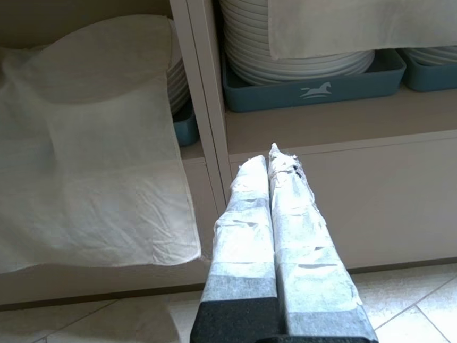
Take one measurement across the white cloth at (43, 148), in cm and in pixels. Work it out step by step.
Actual size ≈ 32.4 cm
Opposite edges: (39, 51), (49, 263)
Apparent size = √((49 − 39)² + (263 − 51)²) = 212 px
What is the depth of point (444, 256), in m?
0.683
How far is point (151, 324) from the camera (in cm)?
70.2
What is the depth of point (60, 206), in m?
0.451
